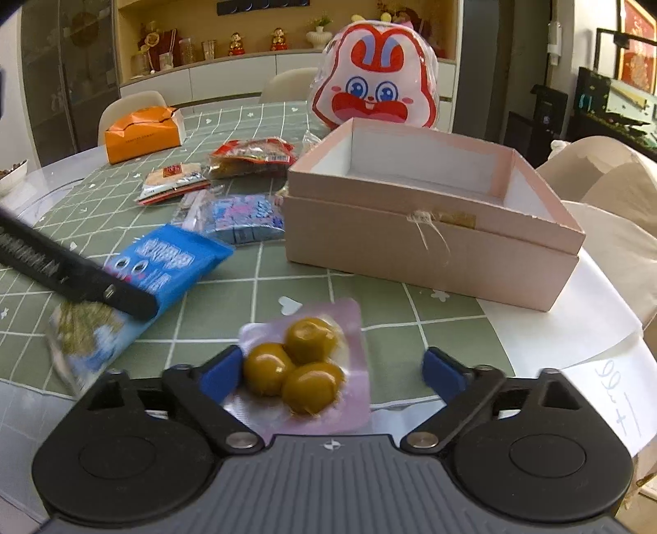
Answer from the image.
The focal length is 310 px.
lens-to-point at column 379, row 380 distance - 149 mm.
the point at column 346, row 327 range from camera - 171 mm.
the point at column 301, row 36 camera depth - 1206 mm.
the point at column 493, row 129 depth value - 2471 mm.
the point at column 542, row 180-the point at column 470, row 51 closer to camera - The point at column 542, row 180.
